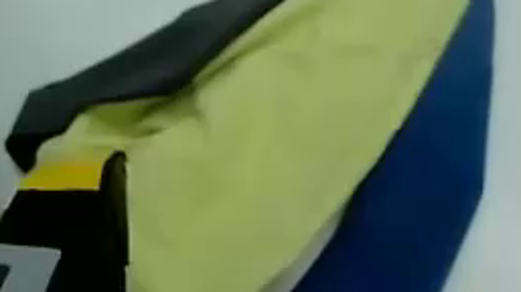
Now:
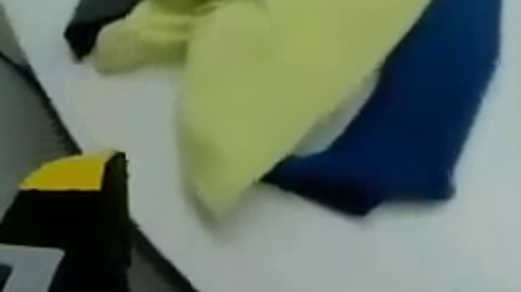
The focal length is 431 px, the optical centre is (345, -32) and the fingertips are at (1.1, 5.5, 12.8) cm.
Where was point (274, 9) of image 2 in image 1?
[223, 128]
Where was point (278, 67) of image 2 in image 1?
[229, 205]
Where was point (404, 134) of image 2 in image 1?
out of view
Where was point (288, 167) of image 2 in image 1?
out of view
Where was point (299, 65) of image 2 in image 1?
[252, 202]
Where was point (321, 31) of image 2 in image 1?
[274, 160]
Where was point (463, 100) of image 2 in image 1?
[441, 244]
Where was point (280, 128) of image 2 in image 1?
[232, 282]
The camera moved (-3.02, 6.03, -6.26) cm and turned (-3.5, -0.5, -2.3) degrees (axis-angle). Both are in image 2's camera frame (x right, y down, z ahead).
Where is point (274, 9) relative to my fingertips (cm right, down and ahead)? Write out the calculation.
In image 1: (223, 128)
Lens distortion: too large to triangulate
Depth ~ 34.4 cm
Right of the camera = (x - centre x) * depth / focal length = (274 - 345) * 34.4 / 431 = -5.7 cm
Down from the camera = (y - centre y) * depth / focal length = (9 - (-32)) * 34.4 / 431 = 3.3 cm
Offset = (right, down, depth) - fingertips = (-5.7, 3.3, 34.4) - (1.1, 5.5, 12.8) = (-6.8, -2.2, 21.6) cm
If I closed now, would that point be between the fingertips? no
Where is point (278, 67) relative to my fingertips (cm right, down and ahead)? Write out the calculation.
In image 1: (229, 205)
Lens distortion: too large to triangulate
Depth ~ 29.8 cm
Right of the camera ~ -4.7 cm
Down from the camera ~ 7.0 cm
Offset = (right, down, depth) - fingertips = (-4.7, 7.0, 29.8) - (1.1, 5.5, 12.8) = (-5.8, 1.5, 17.0) cm
If I closed now, would that point be between the fingertips? no
